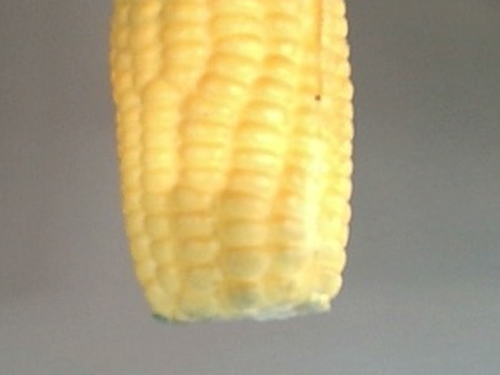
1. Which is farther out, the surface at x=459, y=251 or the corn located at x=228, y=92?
the surface at x=459, y=251
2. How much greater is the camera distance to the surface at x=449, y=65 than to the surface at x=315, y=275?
about 26.6 centimeters
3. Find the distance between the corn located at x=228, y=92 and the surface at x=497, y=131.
about 29.6 centimeters
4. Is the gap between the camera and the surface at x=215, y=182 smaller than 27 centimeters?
yes
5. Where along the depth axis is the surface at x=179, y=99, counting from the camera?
about 11.5 centimeters
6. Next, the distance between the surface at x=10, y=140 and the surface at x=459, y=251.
about 22.7 centimeters
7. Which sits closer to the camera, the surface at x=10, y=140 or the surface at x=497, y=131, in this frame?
the surface at x=10, y=140
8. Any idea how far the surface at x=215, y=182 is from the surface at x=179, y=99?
about 1.6 centimeters
